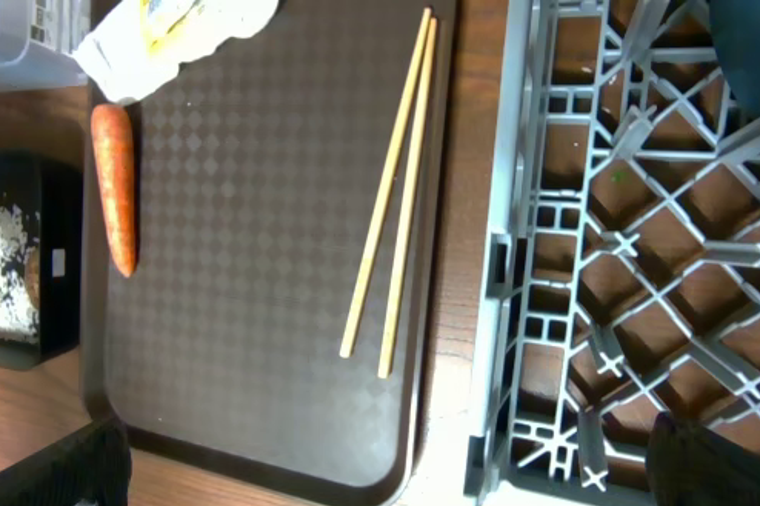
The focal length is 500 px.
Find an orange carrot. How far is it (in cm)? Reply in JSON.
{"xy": [110, 117], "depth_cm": 38.4}
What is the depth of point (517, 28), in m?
0.22
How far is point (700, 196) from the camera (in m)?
0.28
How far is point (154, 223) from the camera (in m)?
0.41
